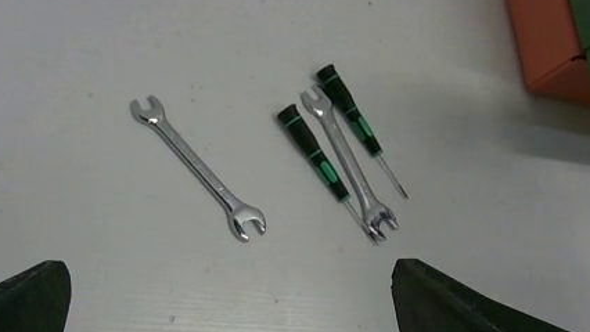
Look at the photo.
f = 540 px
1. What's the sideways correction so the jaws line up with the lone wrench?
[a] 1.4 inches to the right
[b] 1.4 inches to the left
[b]
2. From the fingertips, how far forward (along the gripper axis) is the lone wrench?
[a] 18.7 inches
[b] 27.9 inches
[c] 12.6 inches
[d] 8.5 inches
[d]
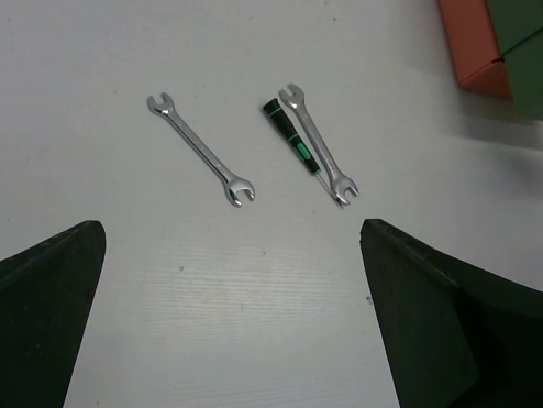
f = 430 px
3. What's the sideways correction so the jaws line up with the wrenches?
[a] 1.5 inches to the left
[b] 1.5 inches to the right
[a]
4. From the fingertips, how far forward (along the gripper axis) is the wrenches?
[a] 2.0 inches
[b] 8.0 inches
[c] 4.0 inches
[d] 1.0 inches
[b]
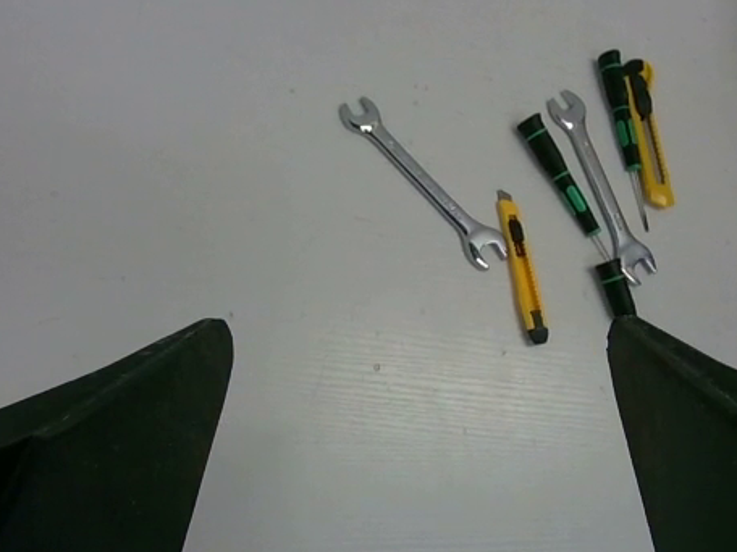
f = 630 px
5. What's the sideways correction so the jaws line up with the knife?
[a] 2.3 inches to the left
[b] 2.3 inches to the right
[b]
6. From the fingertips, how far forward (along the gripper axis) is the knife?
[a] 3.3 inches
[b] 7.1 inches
[b]
